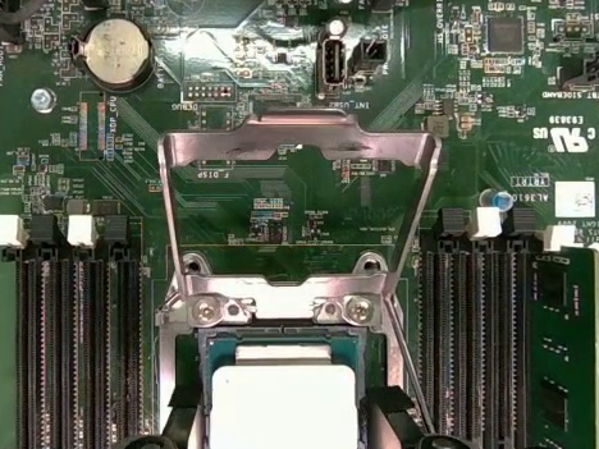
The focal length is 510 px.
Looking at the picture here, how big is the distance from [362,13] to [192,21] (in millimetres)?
54

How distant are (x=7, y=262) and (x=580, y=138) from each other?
0.606 ft

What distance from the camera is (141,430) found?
6.07 inches

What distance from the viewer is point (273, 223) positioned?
15.9 centimetres

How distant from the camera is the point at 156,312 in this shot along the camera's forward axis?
6.04 inches

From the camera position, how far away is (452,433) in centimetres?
16.4

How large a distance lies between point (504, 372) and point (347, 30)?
0.118m

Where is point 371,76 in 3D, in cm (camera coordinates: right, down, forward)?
(2.3, -4.7, 16.1)

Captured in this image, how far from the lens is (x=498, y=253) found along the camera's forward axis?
16.0 cm

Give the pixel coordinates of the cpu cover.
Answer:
(296, 136)

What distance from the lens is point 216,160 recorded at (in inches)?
6.13

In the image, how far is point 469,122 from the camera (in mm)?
165

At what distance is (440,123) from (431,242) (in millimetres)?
38

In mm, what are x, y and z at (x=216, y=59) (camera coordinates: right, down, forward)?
(-26, -52, 156)

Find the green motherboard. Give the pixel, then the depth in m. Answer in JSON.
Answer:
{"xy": [269, 33], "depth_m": 0.157}

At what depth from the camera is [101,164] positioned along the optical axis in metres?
0.153

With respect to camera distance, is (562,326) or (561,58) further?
(561,58)
